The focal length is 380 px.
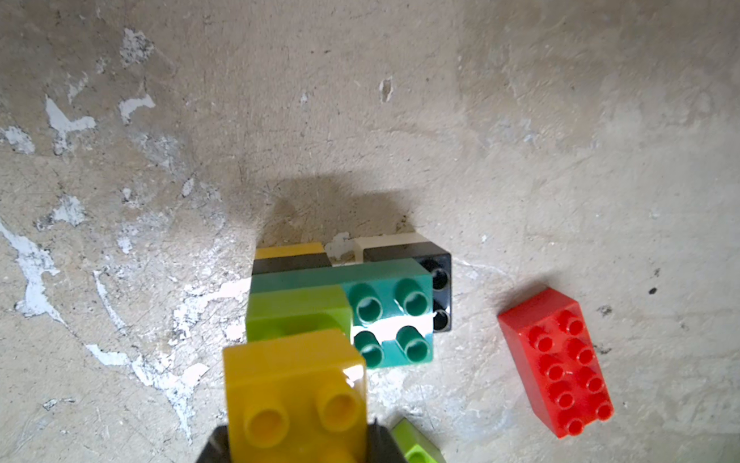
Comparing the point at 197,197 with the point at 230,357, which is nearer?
the point at 230,357

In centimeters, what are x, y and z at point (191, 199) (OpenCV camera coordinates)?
(-8.3, -1.4, 16.5)

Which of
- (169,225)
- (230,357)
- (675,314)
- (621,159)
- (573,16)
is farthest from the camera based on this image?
(675,314)

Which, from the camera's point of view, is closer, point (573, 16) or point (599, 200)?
point (573, 16)

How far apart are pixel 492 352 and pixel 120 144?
0.210 m

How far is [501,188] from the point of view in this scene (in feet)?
0.664

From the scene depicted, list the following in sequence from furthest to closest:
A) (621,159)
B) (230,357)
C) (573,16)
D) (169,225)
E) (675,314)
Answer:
(675,314) → (621,159) → (573,16) → (169,225) → (230,357)

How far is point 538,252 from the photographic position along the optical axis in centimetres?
21.5

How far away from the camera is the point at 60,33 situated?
13.9 cm

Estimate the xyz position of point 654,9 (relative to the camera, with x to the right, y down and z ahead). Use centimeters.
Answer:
(12.9, -9.7, 20.4)

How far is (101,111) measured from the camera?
0.149m

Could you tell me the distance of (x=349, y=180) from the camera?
0.182m

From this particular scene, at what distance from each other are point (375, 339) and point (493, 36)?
0.458 feet

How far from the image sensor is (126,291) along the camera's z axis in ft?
0.540

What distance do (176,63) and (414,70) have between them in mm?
106

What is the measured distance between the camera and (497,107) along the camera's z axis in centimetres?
19.4

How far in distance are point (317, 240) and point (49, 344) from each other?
0.454 feet

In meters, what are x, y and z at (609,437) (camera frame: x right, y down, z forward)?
(0.135, 0.112, 0.250)

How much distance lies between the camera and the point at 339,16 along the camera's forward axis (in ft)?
0.550

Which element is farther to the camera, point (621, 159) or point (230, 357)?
point (621, 159)

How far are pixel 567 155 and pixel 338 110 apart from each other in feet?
0.381

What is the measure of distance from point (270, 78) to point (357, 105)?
4.1cm

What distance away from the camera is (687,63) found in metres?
0.214
